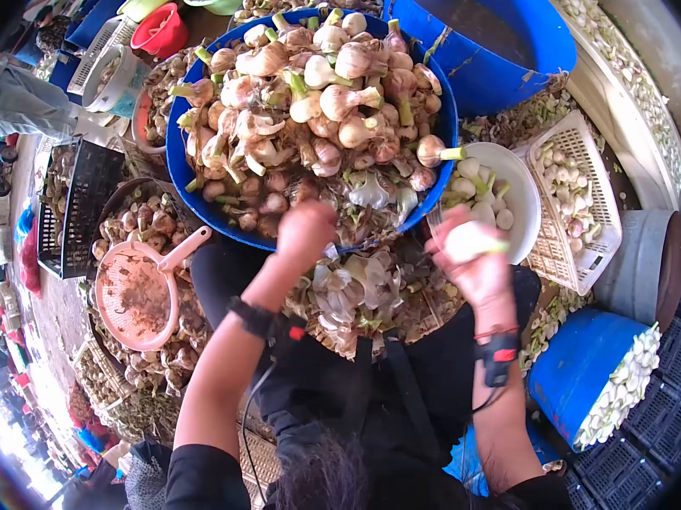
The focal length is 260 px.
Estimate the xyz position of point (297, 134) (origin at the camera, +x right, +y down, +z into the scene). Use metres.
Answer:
(-0.073, -0.203, 0.402)

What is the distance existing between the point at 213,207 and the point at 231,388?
1.271ft

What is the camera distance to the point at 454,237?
0.296m

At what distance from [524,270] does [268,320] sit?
0.496 metres

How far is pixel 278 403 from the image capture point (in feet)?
1.222

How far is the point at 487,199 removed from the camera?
0.604m

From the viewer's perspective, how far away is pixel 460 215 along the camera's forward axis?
299 millimetres

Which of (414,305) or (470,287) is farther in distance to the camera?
(414,305)

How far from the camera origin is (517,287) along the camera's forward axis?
1.362ft

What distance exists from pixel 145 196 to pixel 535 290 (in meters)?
0.932

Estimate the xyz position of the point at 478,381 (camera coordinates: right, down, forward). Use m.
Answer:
(0.189, 0.177, 0.294)

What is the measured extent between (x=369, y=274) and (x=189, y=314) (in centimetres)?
41.8

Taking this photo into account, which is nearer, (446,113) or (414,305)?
(446,113)

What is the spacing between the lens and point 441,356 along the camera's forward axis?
435 mm

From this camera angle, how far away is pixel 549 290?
88.2 cm

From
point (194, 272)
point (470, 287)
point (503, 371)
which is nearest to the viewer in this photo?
point (503, 371)

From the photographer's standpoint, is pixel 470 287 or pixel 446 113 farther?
pixel 446 113

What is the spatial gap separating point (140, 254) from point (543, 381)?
149.6 cm

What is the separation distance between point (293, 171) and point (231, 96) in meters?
0.198

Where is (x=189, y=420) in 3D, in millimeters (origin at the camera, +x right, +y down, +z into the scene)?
(-168, 186, 211)

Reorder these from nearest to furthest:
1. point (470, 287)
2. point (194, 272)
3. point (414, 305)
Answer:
point (470, 287) < point (194, 272) < point (414, 305)

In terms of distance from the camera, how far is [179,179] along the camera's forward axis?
460 millimetres

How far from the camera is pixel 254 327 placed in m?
0.303
